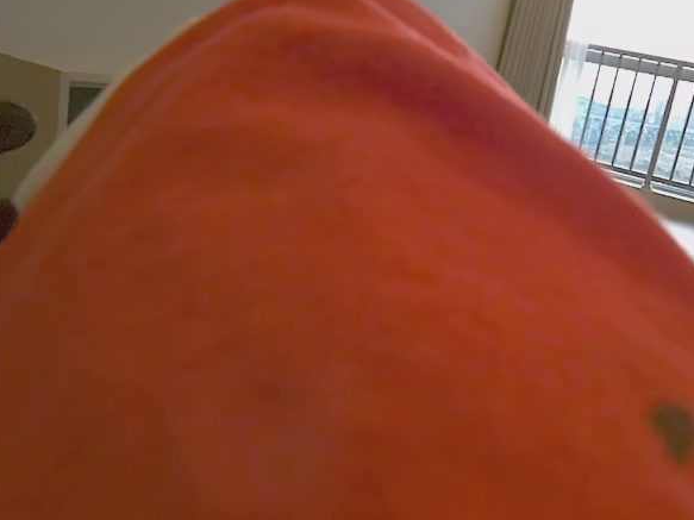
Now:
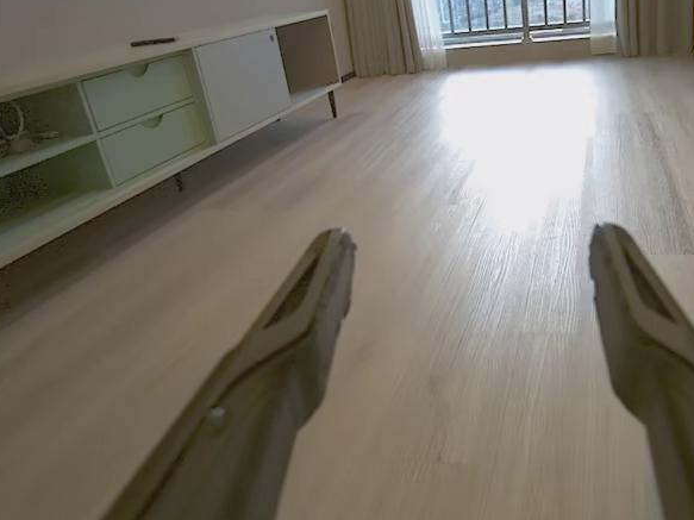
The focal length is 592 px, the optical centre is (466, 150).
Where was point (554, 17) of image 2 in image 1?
[680, 175]
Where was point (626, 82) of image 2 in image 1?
out of view
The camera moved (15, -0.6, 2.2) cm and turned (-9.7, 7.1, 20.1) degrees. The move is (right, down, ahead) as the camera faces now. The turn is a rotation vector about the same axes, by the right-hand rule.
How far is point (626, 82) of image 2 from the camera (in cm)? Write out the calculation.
Same point in image 1: out of view, so can't triangulate
Estimated depth: about 272.7 cm
